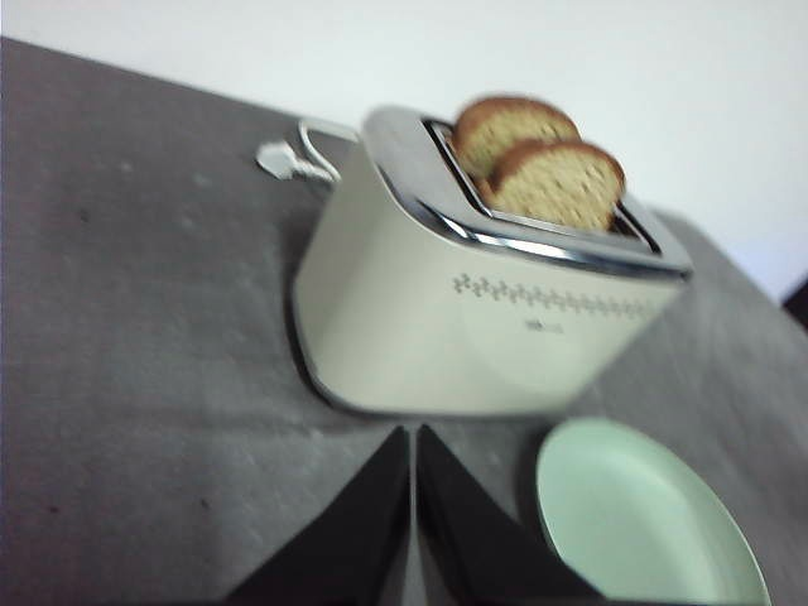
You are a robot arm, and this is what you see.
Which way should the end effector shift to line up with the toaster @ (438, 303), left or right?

To bring the tool in line with the toaster @ (438, 303), nudge it right.

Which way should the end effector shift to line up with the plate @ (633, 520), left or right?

To bring the tool in line with the plate @ (633, 520), nudge it right.

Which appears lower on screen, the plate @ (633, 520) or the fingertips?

In the camera image, the plate @ (633, 520) appears lower than the fingertips.

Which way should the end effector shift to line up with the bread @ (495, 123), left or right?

To bring the tool in line with the bread @ (495, 123), nudge it right.

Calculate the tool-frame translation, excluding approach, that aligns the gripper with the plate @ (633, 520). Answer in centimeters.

To center the plate @ (633, 520) on the tool axis, the gripper moves 17.7 cm right and 25.8 cm down.

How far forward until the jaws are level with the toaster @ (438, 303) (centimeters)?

Along the tool axis, the toaster @ (438, 303) sits beyond the tool tip by 21.3 cm.

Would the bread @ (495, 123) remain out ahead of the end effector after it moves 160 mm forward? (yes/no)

yes

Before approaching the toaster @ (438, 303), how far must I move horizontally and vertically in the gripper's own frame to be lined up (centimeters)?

In the gripper's frame, pointing the fingers straight at the toaster @ (438, 303) calls for a shift of 1.4 cm right and 4.8 cm down.

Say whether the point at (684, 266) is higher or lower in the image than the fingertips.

In the image, the point at (684, 266) appears higher than the fingertips.

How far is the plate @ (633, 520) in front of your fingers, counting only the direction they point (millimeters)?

The approach depth from the fingertips to the plate @ (633, 520) is about 271 mm.

